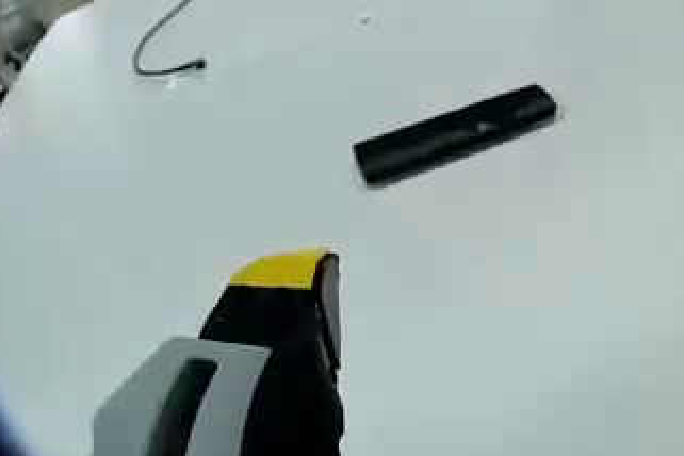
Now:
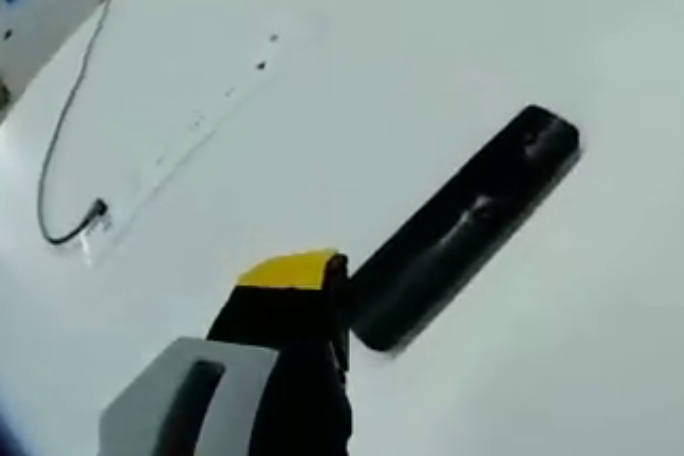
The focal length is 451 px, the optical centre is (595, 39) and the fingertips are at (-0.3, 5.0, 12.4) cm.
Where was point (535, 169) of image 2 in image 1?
[518, 122]
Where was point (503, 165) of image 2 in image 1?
[501, 111]
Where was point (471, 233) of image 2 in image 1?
[468, 138]
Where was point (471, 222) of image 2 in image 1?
[471, 133]
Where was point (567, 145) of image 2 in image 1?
[545, 114]
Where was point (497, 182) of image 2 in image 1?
[493, 117]
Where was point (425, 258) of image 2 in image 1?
[432, 143]
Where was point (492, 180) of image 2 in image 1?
[491, 115]
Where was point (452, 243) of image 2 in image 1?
[454, 139]
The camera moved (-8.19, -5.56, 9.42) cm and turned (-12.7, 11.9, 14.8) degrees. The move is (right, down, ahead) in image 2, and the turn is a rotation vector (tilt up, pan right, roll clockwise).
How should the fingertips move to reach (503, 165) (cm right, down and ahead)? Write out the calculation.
Same point in image 1: (501, 111)
Lens distortion: small
Without the rotation = (501, 111) rotated by (12.7, -11.9, -14.8) degrees = (411, 48)
Shift in y = 48 − 165 = -117 px
Pixels from centre = 48 − 39 = 9 px
Depth = (focal length × move down − pixels from centre × move ahead) ÷ shift = (451 × (-5.56) − 9 × 9.42) ÷ (-117) = (-2507.56 − 84.78) ÷ (-117) = -2592.34 ÷ (-117) = 22.2 cm
Right of the camera ≈ -4.7 cm
Down from the camera ≈ 6.4 cm
From the fingertips = (right, down, depth) − fingertips = (-4.7, 6.4, 22.2) − (-0.3, 5.0, 12.4) = (-4.4, 1.4, 9.8) cm
Is that point where the fingertips would close? no
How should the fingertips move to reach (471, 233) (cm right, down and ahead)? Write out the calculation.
Same point in image 1: (468, 138)
Lens distortion: noticeable, but triangulation still works here
Without the rotation = (468, 138) rotated by (12.7, -11.9, -14.8) degrees = (385, 84)
Shift in y = 84 − 233 = -149 px
Pixels from centre = 84 − 39 = 45 px
Depth = (focal length × move down − pixels from centre × move ahead) ÷ shift = (451 × (-5.56) − 45 × 9.42) ÷ (-149) = (-2507.56 − 423.9) ÷ (-149) = -2931.46 ÷ (-149) = 19.7 cm
Right of the camera ≈ -6.0 cm
Down from the camera ≈ 9.3 cm
From the fingertips = (right, down, depth) − fingertips = (-6.0, 9.3, 19.7) − (-0.3, 5.0, 12.4) = (-5.7, 4.3, 7.3) cm
Is that point where the fingertips would close? no
